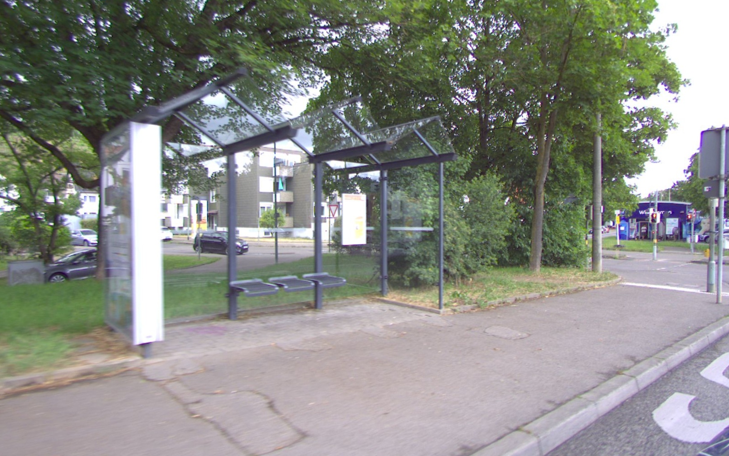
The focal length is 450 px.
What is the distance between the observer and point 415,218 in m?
8.76

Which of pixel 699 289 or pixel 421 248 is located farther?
pixel 699 289

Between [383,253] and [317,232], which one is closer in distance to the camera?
[317,232]

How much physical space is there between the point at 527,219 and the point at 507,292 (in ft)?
23.8

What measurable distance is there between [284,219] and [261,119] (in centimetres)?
4232

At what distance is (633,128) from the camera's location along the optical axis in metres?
18.8

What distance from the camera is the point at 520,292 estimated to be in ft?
29.2

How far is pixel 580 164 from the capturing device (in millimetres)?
15846

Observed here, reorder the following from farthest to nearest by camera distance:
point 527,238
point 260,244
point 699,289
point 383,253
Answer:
point 260,244, point 527,238, point 699,289, point 383,253

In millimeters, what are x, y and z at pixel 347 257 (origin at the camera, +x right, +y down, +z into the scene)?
(-821, 1326, 20990)

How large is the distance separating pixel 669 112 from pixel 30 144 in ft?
70.2

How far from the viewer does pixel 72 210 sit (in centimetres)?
2092

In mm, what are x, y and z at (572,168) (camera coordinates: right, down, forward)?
(7232, -2007, 15882)

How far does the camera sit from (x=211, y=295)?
7779mm

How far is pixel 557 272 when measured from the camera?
13284 mm

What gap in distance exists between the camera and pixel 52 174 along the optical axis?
20.8 m

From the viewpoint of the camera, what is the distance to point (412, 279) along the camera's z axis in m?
9.24

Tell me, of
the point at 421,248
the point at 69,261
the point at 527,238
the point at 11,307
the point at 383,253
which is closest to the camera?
the point at 11,307

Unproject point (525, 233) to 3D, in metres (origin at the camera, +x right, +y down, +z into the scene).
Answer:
(5.20, 0.19, 14.70)

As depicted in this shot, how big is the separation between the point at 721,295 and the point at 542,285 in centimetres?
427

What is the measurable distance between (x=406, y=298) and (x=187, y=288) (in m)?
4.48

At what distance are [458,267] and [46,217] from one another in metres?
69.8

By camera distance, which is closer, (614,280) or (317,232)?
(317,232)
